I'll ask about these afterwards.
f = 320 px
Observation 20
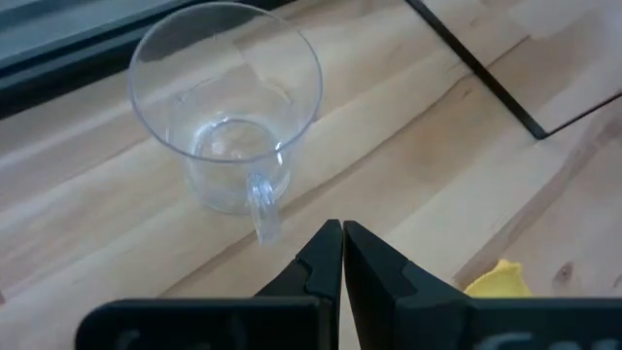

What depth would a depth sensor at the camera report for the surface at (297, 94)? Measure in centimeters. approximately 23 cm
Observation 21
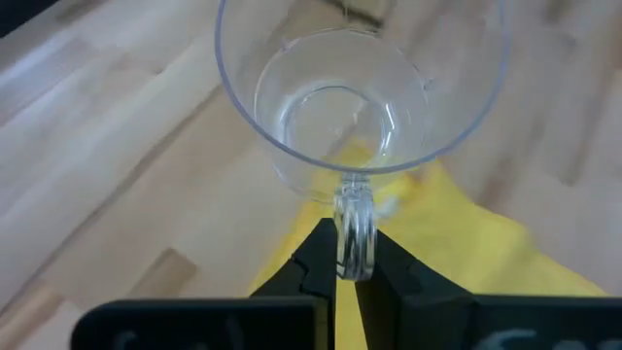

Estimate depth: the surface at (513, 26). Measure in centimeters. approximately 31 cm
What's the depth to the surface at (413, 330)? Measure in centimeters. approximately 5 cm
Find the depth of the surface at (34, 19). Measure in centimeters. approximately 23 cm
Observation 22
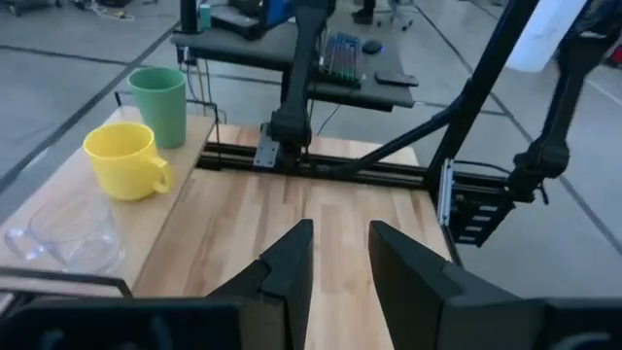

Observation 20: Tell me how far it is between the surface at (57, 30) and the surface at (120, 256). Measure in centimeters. approximately 17 cm
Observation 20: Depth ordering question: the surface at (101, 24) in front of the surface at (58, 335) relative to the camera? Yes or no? no
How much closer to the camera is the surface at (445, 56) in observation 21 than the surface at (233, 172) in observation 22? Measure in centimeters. 49 cm
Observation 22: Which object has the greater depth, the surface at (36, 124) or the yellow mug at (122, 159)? the surface at (36, 124)
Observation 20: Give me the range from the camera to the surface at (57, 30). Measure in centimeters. approximately 21 cm
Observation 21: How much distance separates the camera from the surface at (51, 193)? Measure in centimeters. approximately 19 cm
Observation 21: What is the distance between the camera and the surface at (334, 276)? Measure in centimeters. approximately 7 cm
